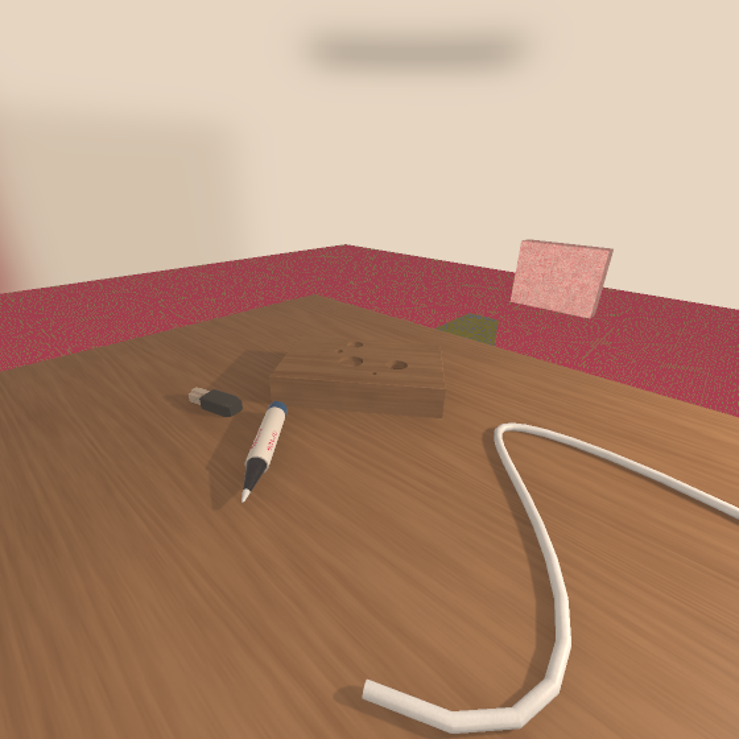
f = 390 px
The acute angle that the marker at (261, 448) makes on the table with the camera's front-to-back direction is 1°.
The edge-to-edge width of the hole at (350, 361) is 21 mm.
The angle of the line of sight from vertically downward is 64°.
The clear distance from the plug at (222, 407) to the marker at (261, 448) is 24 mm.
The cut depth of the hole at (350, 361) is 3 mm.
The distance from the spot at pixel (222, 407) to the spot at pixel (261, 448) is 69 mm.
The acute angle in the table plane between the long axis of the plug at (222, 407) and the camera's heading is 64°.
